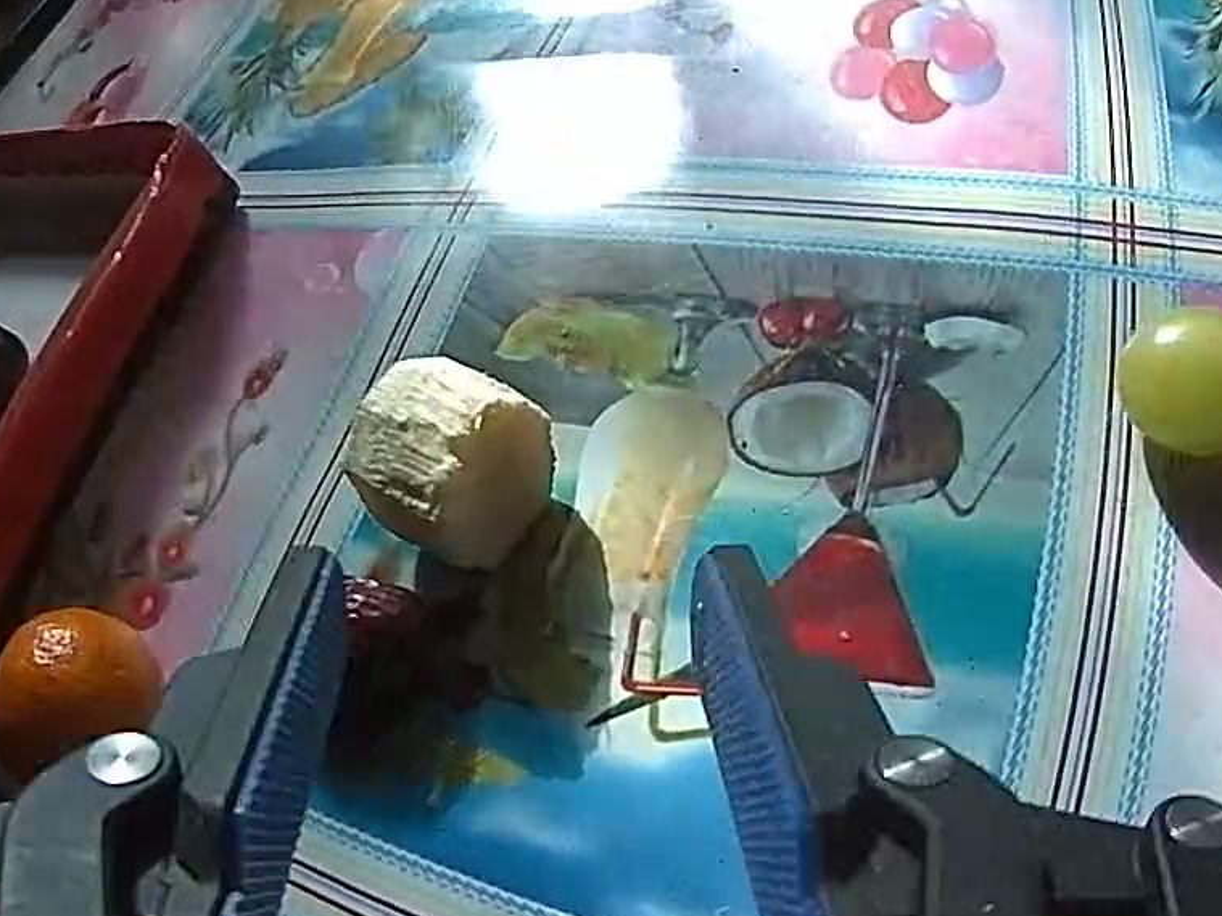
- the red-rimmed white tray at (61,235) distance from the pale fruit chunk at (446,454): 193 mm
- width of the pale fruit chunk at (446,454): 35 mm
